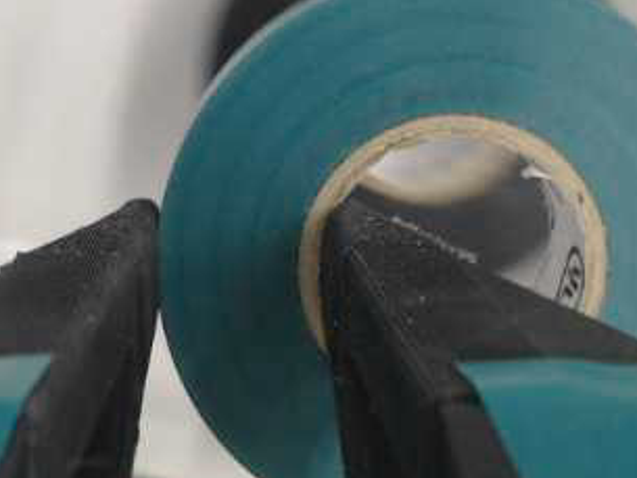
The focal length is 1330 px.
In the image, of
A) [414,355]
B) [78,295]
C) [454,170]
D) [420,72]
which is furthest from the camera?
[454,170]

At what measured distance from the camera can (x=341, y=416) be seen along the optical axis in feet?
0.459

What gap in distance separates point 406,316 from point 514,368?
1.7 cm

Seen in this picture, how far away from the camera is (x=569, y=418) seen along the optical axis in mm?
88

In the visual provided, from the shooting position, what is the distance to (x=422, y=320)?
0.363ft

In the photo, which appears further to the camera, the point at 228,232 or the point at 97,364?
the point at 228,232

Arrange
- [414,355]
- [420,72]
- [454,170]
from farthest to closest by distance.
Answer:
1. [454,170]
2. [420,72]
3. [414,355]

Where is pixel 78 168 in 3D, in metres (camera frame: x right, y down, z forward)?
(-0.044, -0.013, 0.243)

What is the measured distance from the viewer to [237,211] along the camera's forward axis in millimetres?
146

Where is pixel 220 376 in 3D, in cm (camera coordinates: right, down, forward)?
(-1.1, 1.6, 15.0)

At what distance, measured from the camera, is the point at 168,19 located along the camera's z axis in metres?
0.242

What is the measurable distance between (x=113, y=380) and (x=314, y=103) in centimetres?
3.8

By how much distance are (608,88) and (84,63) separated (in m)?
0.125

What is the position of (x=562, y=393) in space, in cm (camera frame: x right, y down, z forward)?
(1.6, 1.0, 9.1)

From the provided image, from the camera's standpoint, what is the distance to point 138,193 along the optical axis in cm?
24.4

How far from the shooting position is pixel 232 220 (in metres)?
0.146

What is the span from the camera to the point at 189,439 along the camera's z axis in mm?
208

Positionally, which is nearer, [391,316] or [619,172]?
[391,316]

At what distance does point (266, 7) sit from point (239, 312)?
0.089 m

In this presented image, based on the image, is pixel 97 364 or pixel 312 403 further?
pixel 312 403

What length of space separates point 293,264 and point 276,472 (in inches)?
0.97

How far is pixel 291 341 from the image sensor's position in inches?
5.89
